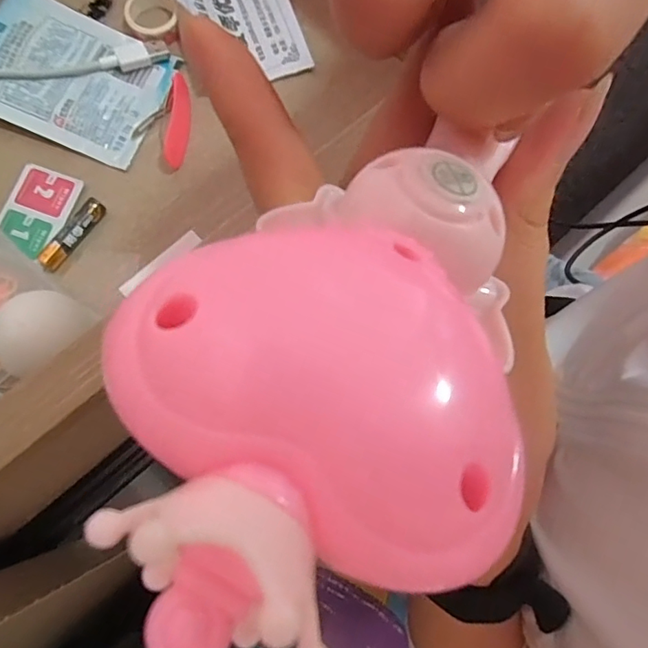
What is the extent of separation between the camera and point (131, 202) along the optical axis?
0.269 m

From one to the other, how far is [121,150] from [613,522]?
11.49 inches

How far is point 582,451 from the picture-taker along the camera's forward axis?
205 millimetres

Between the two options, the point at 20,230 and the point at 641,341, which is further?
the point at 20,230

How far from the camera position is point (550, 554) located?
0.191 meters

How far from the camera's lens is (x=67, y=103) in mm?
273

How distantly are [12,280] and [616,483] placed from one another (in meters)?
0.285

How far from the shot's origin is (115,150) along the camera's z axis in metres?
0.274

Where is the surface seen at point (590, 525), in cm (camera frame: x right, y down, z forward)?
(10.1, 7.7, 18.3)

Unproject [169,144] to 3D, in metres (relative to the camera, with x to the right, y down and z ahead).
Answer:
(-0.083, -0.097, 0.269)

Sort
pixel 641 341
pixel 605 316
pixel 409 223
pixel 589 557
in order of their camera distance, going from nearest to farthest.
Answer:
pixel 409 223 → pixel 589 557 → pixel 641 341 → pixel 605 316

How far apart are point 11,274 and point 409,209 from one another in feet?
0.801

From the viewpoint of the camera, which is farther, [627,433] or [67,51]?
[67,51]

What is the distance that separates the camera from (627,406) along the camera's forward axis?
7.55 inches

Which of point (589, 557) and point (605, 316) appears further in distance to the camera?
point (605, 316)

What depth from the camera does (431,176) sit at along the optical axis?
0.074 meters

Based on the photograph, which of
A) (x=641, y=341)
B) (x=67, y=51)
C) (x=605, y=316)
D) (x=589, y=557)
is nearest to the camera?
(x=589, y=557)

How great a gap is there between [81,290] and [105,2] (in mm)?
176

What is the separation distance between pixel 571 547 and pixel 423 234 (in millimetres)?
171

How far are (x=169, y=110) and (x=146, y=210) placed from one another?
0.186 ft

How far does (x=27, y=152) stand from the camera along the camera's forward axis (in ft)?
0.890

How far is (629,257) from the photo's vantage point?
1.863 feet

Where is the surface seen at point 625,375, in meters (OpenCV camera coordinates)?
(0.130, 0.023, 0.211)
